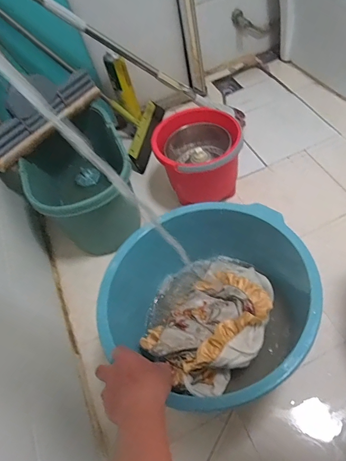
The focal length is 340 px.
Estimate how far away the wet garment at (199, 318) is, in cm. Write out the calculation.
Edge pixels: (227, 257), (180, 392)
Real size: about 29.2 cm
Apparent size = sqrt((227 - 180)^2 + (392 - 257)^2) = 143 px
Distance from the camera = focal length * real size / apparent size = 340 * 29.2 / 143 = 69.4 cm
